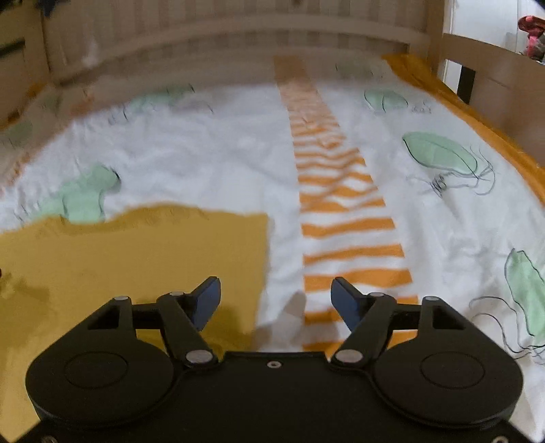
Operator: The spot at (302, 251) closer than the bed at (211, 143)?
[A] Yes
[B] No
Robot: A
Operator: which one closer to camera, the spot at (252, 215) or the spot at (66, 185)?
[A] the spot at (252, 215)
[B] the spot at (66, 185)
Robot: A
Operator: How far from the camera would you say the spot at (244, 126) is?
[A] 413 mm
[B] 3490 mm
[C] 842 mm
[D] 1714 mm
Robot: A
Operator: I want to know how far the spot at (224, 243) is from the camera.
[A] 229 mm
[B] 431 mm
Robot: A
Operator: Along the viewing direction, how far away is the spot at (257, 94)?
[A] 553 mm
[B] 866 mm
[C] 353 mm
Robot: A
